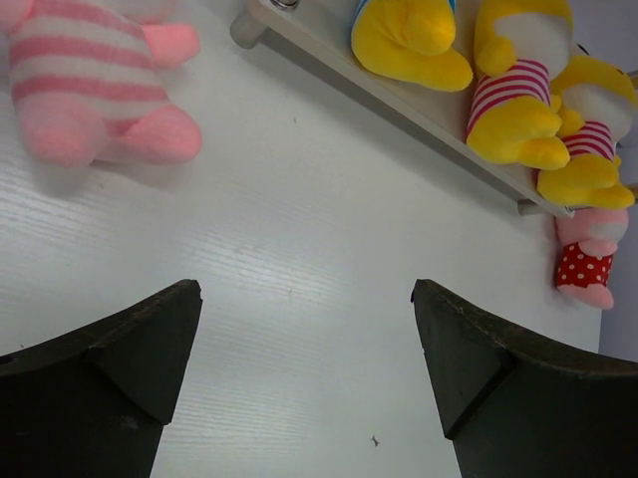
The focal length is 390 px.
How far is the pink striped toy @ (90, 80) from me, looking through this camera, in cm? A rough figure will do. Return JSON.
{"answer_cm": 20}
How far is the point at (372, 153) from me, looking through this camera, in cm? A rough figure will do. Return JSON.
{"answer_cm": 41}
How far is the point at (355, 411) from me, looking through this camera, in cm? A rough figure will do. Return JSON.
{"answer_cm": 38}
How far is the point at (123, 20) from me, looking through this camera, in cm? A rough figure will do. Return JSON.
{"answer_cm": 22}
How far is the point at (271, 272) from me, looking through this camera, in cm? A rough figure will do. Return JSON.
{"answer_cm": 33}
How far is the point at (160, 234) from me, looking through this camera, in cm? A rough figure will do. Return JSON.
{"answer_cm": 28}
